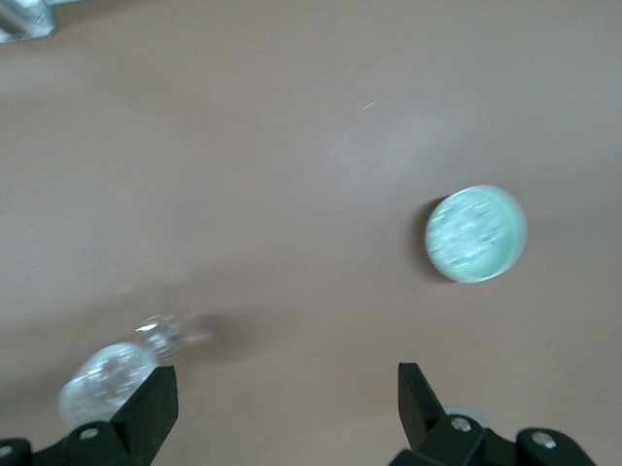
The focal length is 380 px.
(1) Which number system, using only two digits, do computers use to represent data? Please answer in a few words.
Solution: The binary system
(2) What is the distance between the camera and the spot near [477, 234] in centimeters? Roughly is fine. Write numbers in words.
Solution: fifty-six centimetres
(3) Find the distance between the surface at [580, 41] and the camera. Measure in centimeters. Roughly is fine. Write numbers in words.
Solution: fifty-seven centimetres
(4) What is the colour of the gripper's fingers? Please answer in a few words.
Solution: Black
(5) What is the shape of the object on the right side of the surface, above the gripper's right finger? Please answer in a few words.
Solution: Round
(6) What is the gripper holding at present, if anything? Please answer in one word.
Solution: Nothing
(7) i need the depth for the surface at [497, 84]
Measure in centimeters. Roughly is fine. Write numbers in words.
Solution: fifty-seven centimetres
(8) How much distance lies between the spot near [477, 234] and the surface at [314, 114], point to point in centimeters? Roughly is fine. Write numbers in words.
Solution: thirty centimetres
